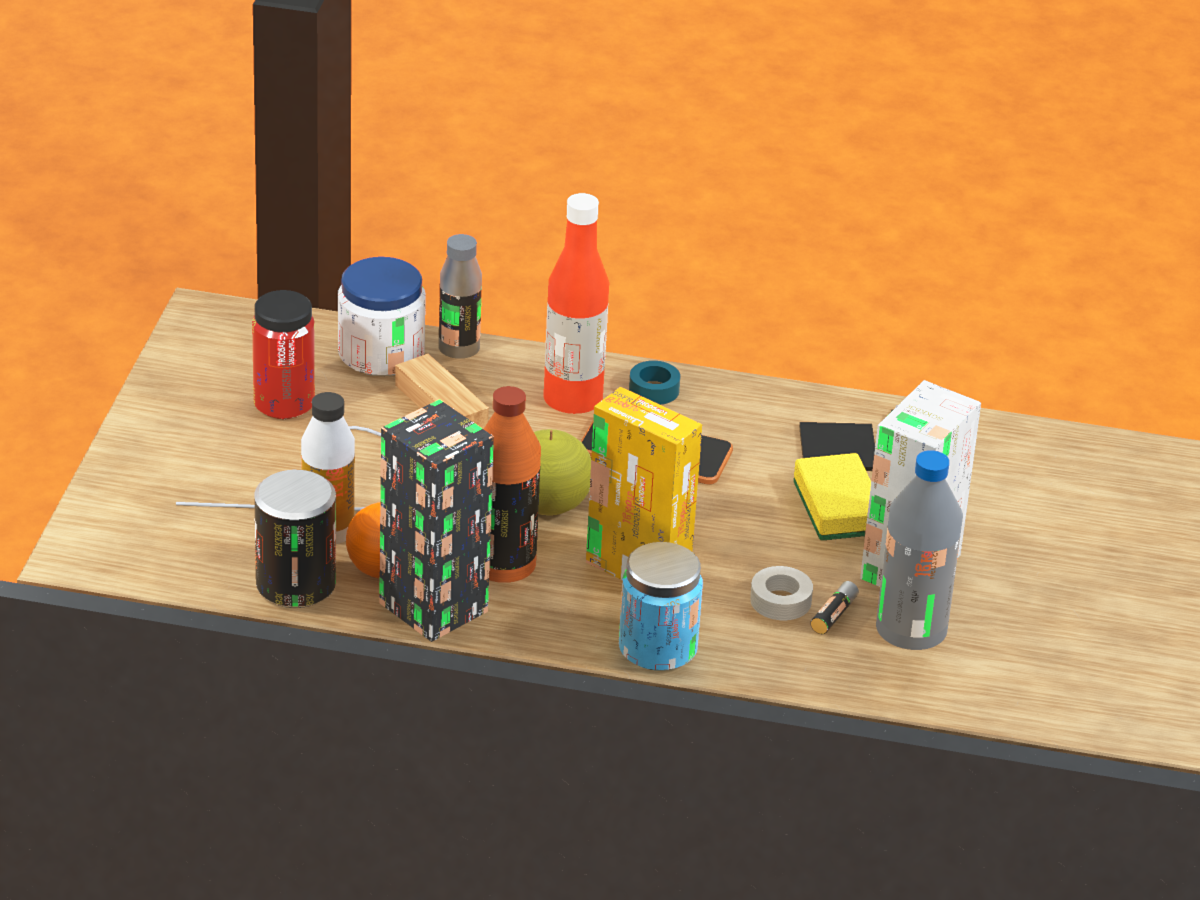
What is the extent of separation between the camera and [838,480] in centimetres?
331.1

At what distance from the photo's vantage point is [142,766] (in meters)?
2.936

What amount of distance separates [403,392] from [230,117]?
2.133 meters

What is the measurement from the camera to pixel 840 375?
497.9cm

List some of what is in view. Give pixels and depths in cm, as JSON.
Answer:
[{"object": "jar", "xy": [283, 354], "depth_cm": 334.5}, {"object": "bottle", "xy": [577, 315], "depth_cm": 335.8}]

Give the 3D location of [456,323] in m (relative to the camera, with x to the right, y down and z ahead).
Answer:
(-0.145, -0.128, 3.472)

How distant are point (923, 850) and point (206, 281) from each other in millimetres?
2506

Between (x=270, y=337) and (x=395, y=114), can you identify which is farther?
(x=395, y=114)

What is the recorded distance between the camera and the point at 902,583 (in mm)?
3112

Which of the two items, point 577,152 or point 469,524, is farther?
point 577,152

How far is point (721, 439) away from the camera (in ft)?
11.124

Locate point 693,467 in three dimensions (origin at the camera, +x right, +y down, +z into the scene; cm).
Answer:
(8.5, 1.6, 313.1)

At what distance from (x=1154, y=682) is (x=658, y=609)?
0.464 m

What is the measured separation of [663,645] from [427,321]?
6.608 ft

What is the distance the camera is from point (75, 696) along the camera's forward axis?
290.4 centimetres

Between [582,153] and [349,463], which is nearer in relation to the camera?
[349,463]

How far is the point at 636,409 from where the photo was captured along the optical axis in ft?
10.253

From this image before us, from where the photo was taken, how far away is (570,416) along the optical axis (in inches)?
134.82
